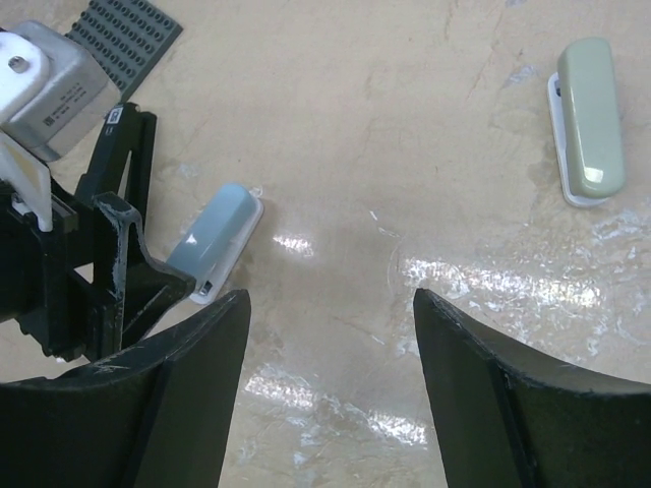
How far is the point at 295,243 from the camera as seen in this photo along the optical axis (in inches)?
13.47

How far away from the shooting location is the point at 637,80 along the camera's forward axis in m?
0.289

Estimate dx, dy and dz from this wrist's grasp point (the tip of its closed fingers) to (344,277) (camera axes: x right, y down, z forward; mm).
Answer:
(10, 4, 176)

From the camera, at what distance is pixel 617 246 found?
0.900 ft

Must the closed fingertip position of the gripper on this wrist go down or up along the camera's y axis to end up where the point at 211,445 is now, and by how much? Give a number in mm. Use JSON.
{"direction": "down", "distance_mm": 34}

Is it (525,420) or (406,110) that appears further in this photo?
(406,110)

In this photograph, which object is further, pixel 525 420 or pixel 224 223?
pixel 224 223

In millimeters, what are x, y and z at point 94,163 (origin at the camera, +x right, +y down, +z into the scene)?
(-217, -79, 359)

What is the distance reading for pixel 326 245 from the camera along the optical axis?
0.334 m

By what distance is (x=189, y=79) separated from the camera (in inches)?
16.00

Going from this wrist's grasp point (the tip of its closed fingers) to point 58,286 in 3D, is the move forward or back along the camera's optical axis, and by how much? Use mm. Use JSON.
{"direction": "forward", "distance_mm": 36}

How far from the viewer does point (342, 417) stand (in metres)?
0.307

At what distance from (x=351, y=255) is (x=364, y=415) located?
12.4 centimetres

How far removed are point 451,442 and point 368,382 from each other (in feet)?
0.682

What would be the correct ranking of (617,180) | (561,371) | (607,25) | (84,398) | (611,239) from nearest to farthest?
(84,398), (561,371), (617,180), (611,239), (607,25)

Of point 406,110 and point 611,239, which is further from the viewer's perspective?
point 406,110

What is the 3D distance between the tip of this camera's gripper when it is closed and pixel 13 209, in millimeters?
142

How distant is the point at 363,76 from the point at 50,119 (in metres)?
0.264

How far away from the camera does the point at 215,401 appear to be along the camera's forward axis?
10.8 cm

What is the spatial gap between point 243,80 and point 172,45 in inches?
4.14

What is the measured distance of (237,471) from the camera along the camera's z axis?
1.059 feet

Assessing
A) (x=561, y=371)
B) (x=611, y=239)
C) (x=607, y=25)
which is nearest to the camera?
(x=561, y=371)

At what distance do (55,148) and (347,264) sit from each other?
0.708 feet

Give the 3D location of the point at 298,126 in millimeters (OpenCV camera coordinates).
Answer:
(-32, -112, 361)

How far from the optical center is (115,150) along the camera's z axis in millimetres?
364

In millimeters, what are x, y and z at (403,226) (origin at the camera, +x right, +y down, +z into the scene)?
(55, -19, 319)

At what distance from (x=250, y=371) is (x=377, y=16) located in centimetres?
33.1
